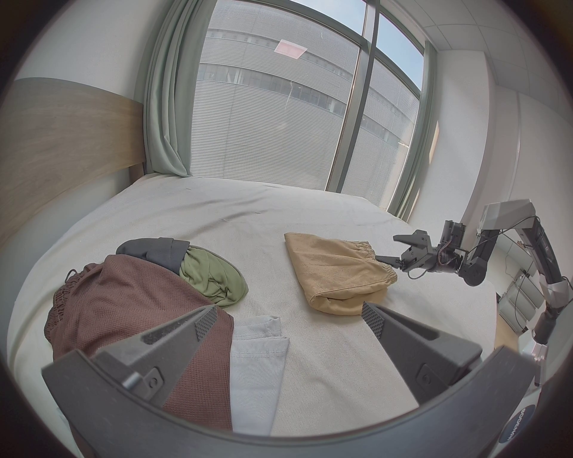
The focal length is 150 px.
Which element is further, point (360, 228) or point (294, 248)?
point (360, 228)

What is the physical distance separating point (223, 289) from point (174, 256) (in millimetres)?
110

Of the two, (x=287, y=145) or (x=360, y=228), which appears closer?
(x=360, y=228)

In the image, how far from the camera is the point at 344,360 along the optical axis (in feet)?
0.611

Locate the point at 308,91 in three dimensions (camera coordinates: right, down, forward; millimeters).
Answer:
(180, -1156, 1013)

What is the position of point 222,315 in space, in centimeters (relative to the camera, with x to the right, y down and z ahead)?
(-9.7, 13.1, 20.5)

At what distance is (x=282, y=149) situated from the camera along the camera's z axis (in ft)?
3.927

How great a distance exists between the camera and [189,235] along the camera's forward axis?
1.200 ft

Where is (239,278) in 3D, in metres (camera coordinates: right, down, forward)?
(-0.087, 0.089, 0.270)

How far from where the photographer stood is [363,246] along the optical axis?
1.383 feet

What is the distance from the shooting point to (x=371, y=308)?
76mm

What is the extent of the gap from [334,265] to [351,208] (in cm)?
80.2

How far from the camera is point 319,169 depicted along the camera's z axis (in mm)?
1415

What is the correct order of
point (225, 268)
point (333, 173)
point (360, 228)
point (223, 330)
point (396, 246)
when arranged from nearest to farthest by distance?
point (223, 330) → point (225, 268) → point (396, 246) → point (360, 228) → point (333, 173)

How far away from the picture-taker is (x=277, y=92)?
95.5 cm

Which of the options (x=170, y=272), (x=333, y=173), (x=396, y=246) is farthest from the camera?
(x=333, y=173)

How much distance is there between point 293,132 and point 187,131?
80.9 centimetres

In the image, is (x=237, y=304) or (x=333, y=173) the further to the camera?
(x=333, y=173)

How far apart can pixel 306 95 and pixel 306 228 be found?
120.8cm

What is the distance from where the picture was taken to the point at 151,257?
21.2 centimetres

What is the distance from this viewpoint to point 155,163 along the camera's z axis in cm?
74.4

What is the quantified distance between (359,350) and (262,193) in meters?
0.814

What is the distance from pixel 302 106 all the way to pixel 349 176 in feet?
2.648
